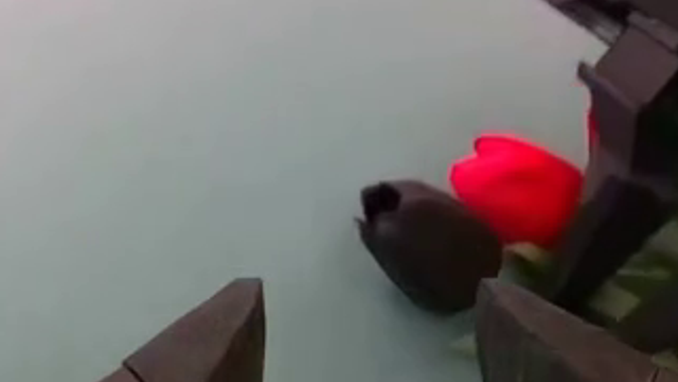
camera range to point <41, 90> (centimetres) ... 22.9
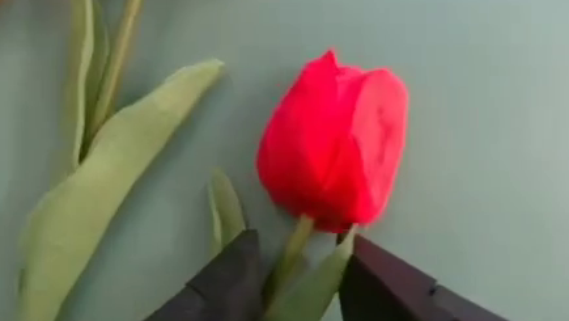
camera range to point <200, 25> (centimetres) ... 12.8
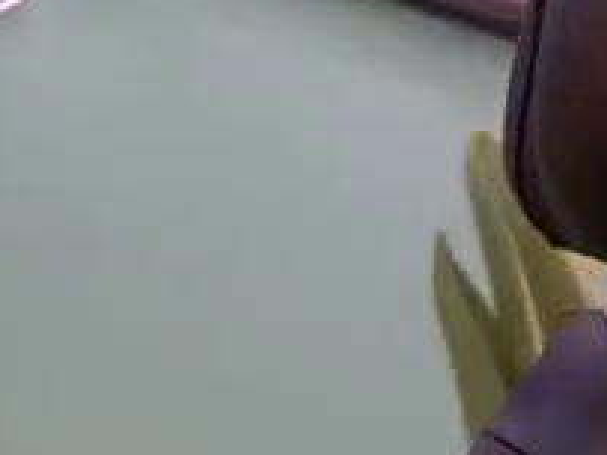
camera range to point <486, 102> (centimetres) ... 42.2
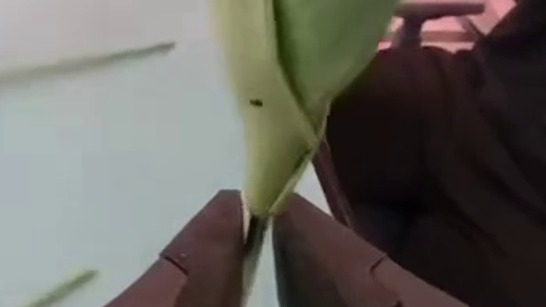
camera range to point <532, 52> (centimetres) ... 64.4
